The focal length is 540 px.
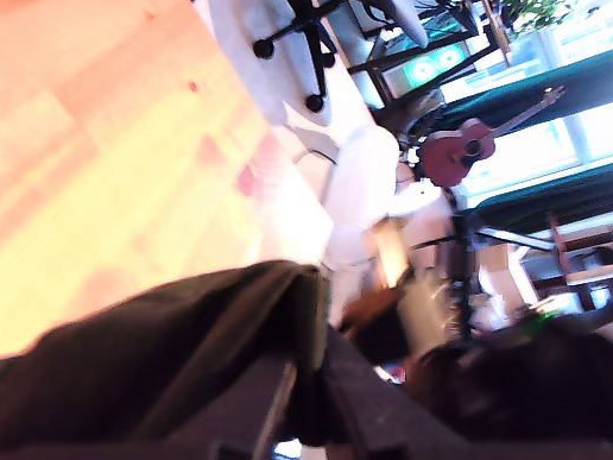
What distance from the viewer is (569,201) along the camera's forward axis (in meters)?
4.542

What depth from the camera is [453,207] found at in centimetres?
514.8

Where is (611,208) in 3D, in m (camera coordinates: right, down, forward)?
(2.478, -0.175, 4.447)

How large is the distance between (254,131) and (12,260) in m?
0.285

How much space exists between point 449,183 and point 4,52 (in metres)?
4.306

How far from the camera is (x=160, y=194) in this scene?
0.381 metres

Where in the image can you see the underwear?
(140, 345)

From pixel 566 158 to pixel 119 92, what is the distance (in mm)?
5113

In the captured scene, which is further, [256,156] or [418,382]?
[256,156]

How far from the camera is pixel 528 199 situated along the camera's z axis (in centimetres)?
466.8

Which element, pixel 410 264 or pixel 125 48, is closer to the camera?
pixel 410 264

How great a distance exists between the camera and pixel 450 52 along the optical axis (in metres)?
3.386

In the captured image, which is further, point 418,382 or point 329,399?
point 418,382

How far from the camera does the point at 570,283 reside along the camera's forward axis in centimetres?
421.0

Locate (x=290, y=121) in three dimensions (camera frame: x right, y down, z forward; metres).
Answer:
(-0.075, -0.508, 2.510)

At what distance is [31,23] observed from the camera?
0.326 meters

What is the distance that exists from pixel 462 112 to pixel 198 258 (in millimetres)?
4259

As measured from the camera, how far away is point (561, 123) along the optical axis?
4659 mm
